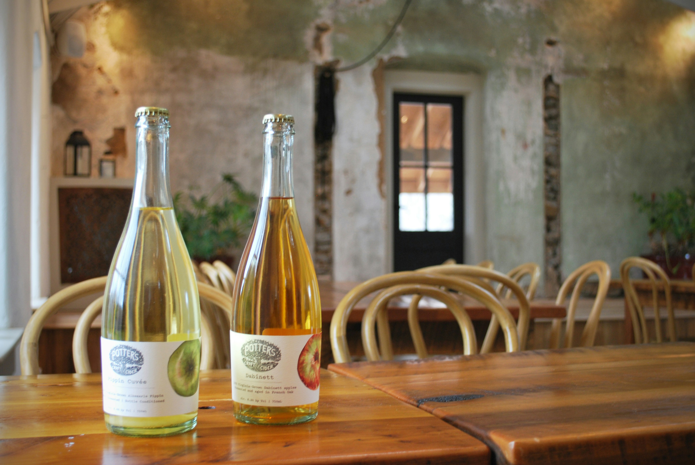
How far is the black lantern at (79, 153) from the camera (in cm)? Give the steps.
Endpoints: (78, 130), (77, 176)
True size ≈ 34.6 cm
Size in pixels = √((78 − 77)² + (176 − 130)²) = 46 px
Focal length ≈ 620 px
Depth = focal length × true size / size in pixels = 620 × 34.6 / 46 = 466.3 cm
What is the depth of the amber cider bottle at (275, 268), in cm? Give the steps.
Endpoints: (275, 114), (275, 424)
True size ≈ 27.0 cm
Size in pixels = 424 − 114 = 310 px
Depth = focal length × true size / size in pixels = 620 × 27.0 / 310 = 54.0 cm
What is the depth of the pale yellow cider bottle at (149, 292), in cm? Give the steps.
Endpoints: (151, 106), (149, 437)
True size ≈ 26.5 cm
Size in pixels = √((151 − 149)² + (437 − 106)²) = 331 px
Depth = focal length × true size / size in pixels = 620 × 26.5 / 331 = 49.6 cm
